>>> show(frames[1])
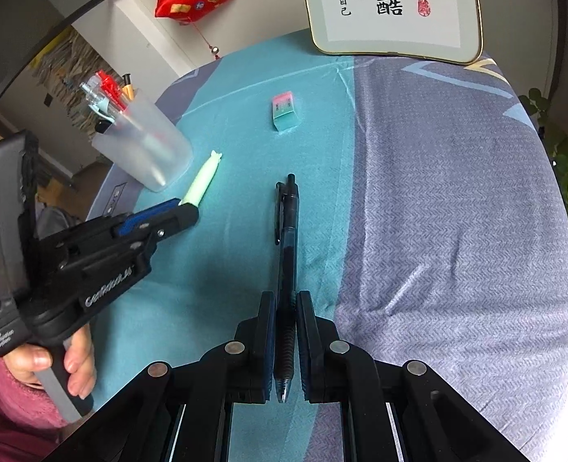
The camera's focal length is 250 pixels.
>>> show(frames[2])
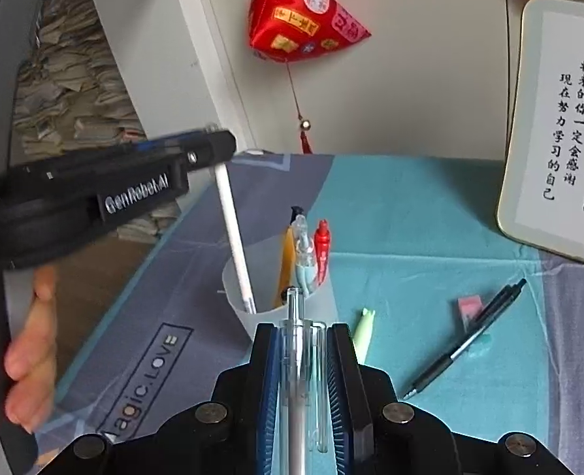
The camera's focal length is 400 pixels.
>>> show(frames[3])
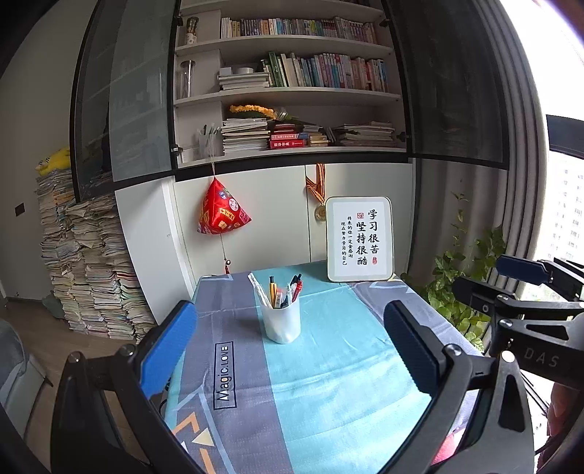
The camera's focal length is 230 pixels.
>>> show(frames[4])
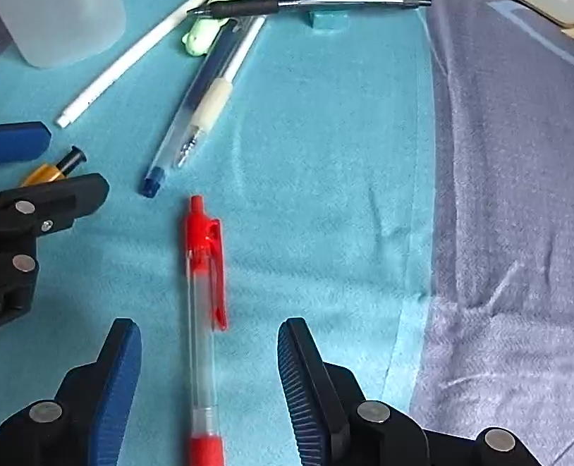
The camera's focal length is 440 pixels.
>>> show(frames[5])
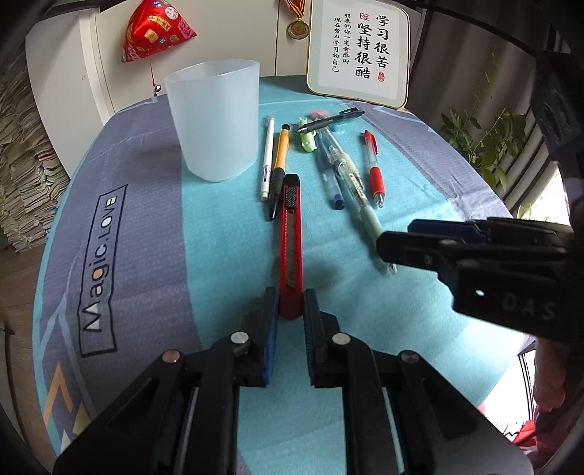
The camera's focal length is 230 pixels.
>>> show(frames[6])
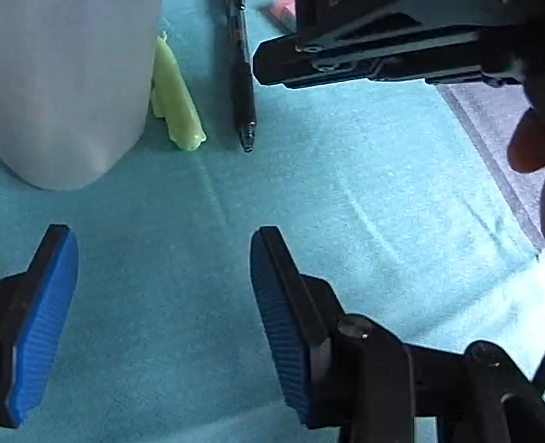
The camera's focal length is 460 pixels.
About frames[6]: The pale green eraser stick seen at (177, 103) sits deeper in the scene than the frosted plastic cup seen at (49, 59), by 3.2 inches.
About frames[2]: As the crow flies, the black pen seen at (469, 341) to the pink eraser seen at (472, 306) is 1.5 inches.
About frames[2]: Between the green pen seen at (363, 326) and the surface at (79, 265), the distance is 54.7 inches.
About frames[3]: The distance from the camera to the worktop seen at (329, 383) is 12.3 inches.
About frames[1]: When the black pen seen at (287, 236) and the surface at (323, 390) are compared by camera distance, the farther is the black pen seen at (287, 236).
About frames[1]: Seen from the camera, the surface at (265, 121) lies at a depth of 8.8 inches.
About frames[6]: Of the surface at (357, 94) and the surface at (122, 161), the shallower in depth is the surface at (122, 161).
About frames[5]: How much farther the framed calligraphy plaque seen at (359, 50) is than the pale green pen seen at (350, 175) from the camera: 3.6 inches.
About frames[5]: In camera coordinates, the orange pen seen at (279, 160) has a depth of 7.7 inches.
